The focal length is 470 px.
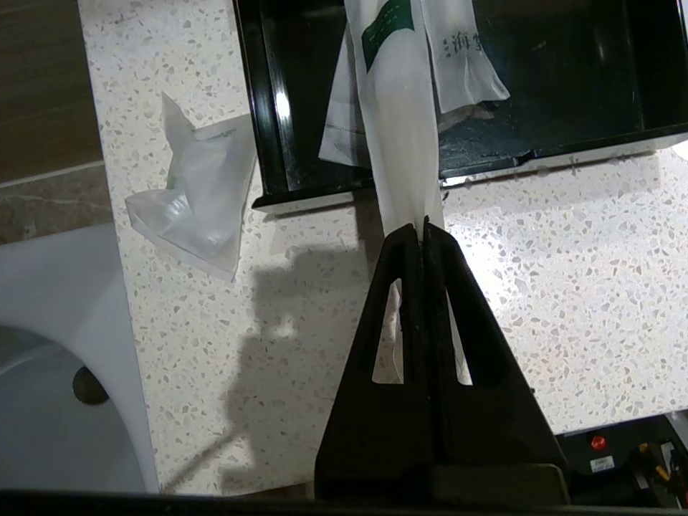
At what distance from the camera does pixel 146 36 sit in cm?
28.2

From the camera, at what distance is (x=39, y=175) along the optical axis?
0.57 m

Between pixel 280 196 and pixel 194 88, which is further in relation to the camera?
pixel 194 88

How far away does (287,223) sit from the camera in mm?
266

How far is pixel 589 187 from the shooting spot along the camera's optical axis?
247 mm

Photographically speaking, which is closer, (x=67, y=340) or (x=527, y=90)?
(x=527, y=90)

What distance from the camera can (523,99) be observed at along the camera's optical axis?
243 millimetres

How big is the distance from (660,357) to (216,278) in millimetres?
247

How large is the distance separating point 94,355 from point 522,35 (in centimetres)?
49.8

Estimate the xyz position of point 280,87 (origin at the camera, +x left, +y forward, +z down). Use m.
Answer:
(0.034, 0.257, -0.092)

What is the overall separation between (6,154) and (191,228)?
0.51 metres

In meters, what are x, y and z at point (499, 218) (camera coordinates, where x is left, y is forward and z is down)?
(-0.086, 0.252, -0.022)

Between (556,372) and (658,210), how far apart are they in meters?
0.10

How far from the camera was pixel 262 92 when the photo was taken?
23.8 cm

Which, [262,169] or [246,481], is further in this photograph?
[246,481]

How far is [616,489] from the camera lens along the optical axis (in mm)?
833

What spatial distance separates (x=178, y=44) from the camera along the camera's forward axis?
27.9 cm

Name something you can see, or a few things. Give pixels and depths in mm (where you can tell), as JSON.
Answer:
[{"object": "crumpled short packet", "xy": [197, 197], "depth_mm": 243}, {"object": "speckled table", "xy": [602, 272], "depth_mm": 244}, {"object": "long slim packet", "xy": [398, 144]}]
